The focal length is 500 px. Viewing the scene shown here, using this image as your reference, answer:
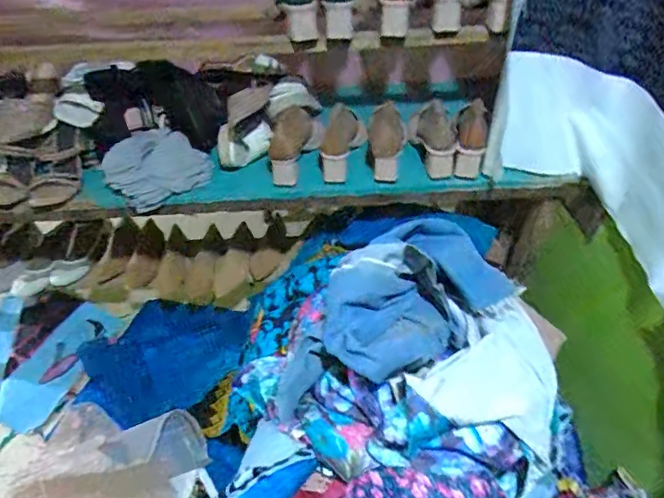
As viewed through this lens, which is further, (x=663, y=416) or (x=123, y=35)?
(x=123, y=35)

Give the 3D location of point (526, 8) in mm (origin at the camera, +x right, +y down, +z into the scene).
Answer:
(317, -391, 818)

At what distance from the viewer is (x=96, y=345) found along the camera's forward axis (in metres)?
1.433

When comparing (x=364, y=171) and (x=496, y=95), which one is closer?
(x=496, y=95)

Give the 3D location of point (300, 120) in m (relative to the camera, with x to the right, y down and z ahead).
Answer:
(-0.065, -0.268, 1.050)

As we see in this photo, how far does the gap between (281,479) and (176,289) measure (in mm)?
963

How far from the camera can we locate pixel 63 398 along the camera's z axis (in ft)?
4.435

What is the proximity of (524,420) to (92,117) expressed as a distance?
1.044m

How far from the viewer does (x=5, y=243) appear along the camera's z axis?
139.2cm

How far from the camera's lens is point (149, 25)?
3.321 ft

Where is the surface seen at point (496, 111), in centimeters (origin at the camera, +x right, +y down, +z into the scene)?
(28.5, -23.9, 87.5)

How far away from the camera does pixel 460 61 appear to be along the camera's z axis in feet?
3.866

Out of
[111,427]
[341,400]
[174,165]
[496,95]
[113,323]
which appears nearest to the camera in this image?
[341,400]

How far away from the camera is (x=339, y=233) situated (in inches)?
44.29

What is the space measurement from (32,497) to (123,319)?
0.525 meters

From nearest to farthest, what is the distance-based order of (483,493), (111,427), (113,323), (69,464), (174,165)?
(483,493) < (174,165) < (69,464) < (111,427) < (113,323)

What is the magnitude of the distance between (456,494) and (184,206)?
0.752 meters

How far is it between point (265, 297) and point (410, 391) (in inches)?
19.48

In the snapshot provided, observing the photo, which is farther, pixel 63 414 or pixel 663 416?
pixel 63 414

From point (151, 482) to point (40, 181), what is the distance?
2.316 ft

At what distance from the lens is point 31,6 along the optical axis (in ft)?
3.420

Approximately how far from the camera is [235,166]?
1.019m

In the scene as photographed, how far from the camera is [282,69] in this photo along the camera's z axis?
1.071 m
